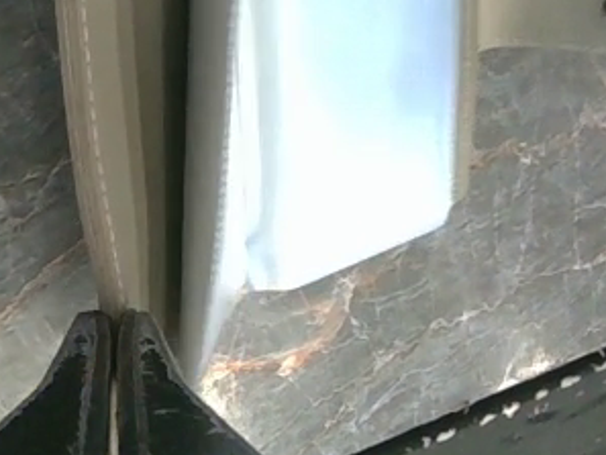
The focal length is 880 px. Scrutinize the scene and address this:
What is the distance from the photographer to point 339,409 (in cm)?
27.7

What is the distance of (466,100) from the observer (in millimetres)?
251

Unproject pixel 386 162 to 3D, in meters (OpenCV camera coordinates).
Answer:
(0.020, -0.017, 0.232)

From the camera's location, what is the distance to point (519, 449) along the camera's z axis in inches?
13.95

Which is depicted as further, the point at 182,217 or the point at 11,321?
the point at 11,321

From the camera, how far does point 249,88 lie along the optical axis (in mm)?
187

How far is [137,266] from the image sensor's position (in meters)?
0.143

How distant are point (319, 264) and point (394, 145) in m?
0.035

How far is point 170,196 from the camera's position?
0.155m

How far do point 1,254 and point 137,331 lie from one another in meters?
0.068

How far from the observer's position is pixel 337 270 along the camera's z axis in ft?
0.780

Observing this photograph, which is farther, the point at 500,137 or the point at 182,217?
the point at 500,137

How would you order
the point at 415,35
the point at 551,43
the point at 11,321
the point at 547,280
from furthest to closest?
the point at 547,280, the point at 551,43, the point at 415,35, the point at 11,321

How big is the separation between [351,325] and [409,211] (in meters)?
0.041

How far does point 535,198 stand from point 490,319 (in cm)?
4.2

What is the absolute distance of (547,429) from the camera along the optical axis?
1.189 ft

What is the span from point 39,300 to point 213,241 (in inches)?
2.06

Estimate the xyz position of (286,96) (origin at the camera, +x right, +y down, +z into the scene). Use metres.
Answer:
(-0.004, -0.029, 0.198)

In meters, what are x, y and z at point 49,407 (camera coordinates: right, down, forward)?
(-0.029, 0.020, 0.097)

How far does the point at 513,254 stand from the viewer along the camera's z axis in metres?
0.305

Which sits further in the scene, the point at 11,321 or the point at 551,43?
the point at 551,43

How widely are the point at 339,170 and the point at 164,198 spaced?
7.6 centimetres

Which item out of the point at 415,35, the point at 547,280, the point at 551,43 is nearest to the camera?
the point at 415,35
